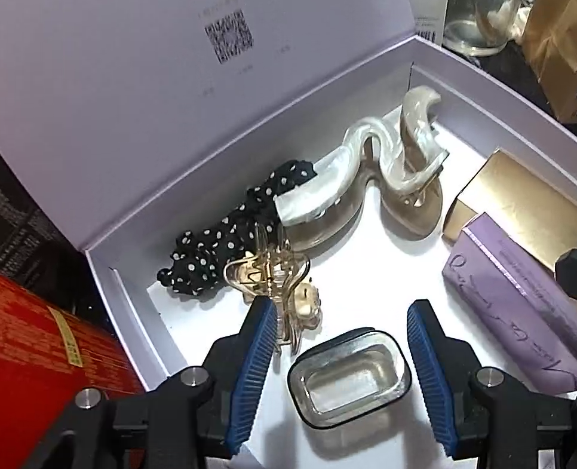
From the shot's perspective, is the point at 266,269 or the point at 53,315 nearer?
the point at 53,315

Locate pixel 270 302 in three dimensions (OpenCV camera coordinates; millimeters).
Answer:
(-6, 21, 114)

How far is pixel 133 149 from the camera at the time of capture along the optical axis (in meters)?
0.148

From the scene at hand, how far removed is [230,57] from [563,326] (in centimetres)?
17.9

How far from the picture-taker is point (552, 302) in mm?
113

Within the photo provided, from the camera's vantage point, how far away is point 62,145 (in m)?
0.130

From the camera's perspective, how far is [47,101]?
118 mm

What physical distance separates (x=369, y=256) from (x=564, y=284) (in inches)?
4.16

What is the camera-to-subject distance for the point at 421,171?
0.157m

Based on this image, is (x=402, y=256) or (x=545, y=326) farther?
(x=402, y=256)

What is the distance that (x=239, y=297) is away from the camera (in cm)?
19.3

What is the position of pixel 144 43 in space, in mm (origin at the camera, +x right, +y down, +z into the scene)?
(-62, -76, 128)

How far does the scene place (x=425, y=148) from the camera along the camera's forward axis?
0.573 feet

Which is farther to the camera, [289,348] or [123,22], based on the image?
[289,348]

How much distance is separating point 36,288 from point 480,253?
0.739ft

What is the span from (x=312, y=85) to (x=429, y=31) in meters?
0.123

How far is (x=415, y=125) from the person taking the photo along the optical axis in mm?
184

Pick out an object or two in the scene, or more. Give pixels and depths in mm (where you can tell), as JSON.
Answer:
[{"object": "open lilac gift box", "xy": [128, 286], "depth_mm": 177}, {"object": "small clear grey case", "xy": [349, 379]}, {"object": "gold clip", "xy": [281, 280], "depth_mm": 166}, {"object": "gold box", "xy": [531, 205], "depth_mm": 146}, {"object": "black dotted scrunchie", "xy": [221, 238], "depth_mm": 189}, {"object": "purple carton", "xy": [513, 310], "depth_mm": 129}]
